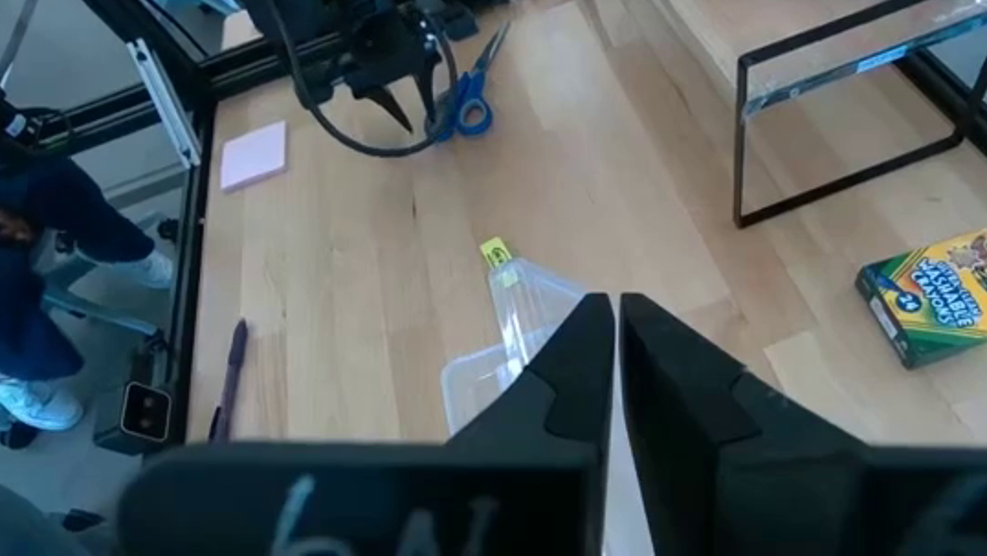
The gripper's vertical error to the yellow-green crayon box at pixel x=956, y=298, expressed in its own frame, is 13 centimetres down.
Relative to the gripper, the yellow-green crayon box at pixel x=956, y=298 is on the right.
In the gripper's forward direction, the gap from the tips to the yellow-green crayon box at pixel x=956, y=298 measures 27 centimetres.
